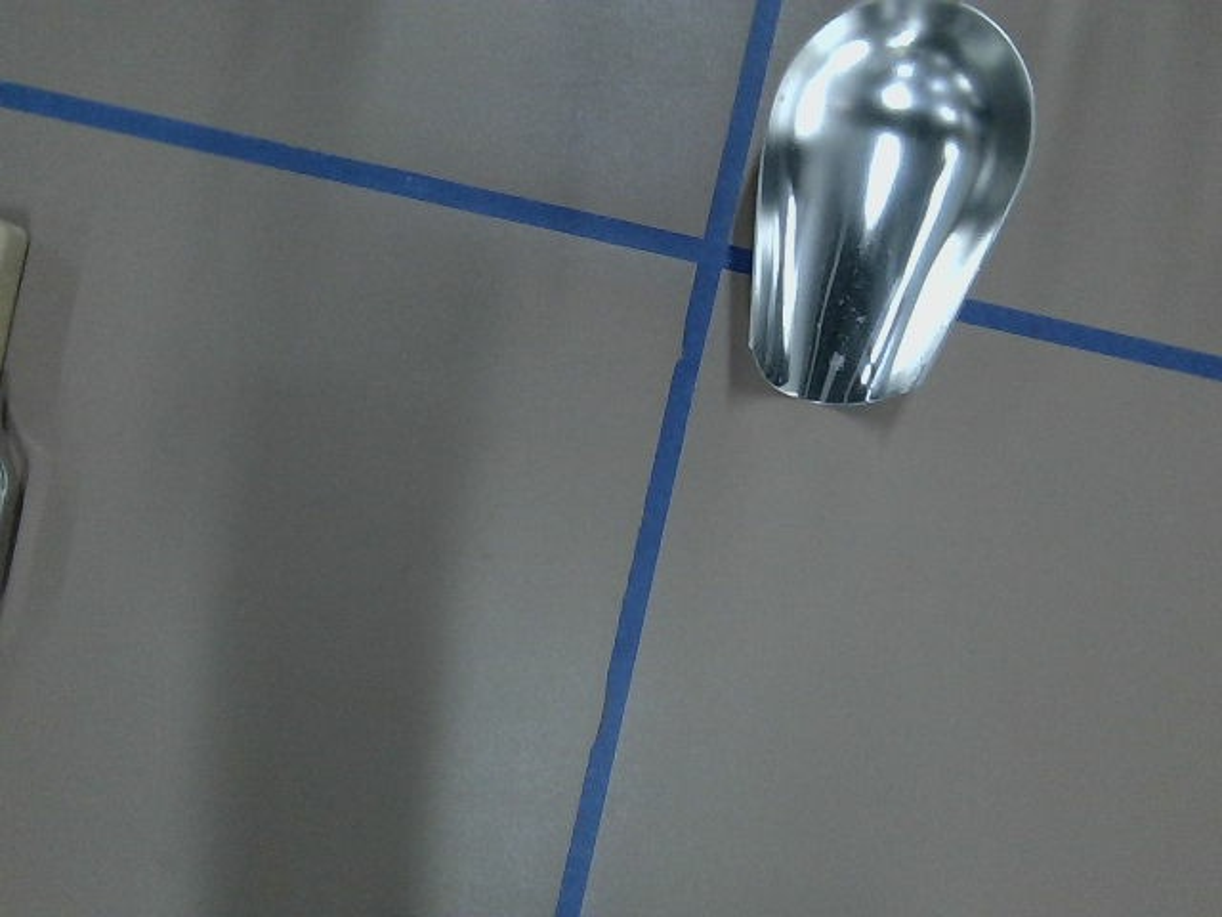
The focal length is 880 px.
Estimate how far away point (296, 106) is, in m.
0.34
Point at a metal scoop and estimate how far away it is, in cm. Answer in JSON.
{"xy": [888, 201], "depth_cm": 32.7}
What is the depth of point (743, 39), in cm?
35.2
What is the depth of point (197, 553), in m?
0.35
